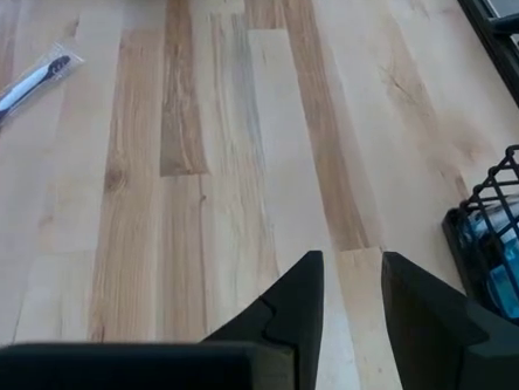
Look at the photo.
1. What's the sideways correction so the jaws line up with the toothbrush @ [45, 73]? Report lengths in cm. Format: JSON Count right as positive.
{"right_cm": -26.2}
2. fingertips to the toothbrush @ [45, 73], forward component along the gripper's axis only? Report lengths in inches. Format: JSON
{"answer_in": 10.6}
